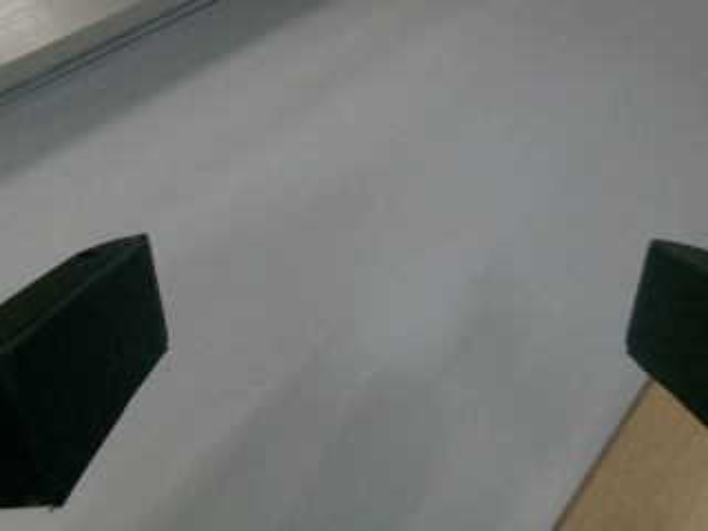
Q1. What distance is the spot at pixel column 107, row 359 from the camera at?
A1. Looks like 0.077 metres.

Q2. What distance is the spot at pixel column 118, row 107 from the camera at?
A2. Looks like 0.201 metres.

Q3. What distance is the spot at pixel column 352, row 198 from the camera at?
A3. Looks like 0.174 metres.

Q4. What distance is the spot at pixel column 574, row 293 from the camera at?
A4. Looks like 0.152 metres.

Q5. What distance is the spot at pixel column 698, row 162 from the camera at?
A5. Looks like 0.184 metres.

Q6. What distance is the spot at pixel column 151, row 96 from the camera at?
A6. Looks like 0.205 metres.

